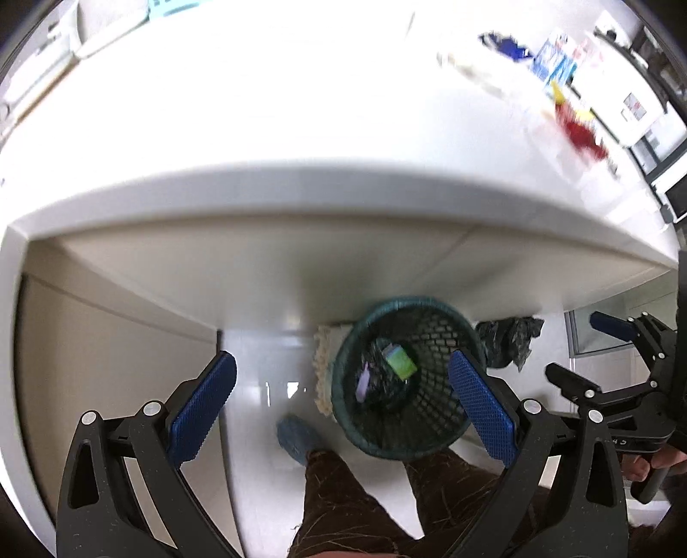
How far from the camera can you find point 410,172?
0.114 m

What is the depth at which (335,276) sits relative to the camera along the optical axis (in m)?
0.319

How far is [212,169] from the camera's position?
10.2cm

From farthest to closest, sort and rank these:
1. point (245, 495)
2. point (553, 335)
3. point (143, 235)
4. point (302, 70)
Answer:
1. point (553, 335)
2. point (245, 495)
3. point (143, 235)
4. point (302, 70)

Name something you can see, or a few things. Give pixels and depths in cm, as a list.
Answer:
- crumpled black bag (508,338): 85.0 cm
- counter (343,189): 12.5 cm

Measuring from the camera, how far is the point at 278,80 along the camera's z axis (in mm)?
123

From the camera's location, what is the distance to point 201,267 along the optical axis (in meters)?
0.260

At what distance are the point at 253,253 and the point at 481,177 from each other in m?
0.198

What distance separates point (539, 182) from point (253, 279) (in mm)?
305

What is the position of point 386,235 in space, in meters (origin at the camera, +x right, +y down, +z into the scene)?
(0.037, -0.039, 0.216)

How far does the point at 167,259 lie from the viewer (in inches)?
9.06

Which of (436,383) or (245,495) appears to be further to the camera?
(245,495)

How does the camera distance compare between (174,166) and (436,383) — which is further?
(436,383)

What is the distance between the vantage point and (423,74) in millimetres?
147

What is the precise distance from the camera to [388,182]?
0.397 ft

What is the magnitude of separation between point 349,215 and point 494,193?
0.099 meters

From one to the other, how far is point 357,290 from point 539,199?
283 millimetres

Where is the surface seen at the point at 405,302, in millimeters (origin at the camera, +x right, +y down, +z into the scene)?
(106, 33, 425)
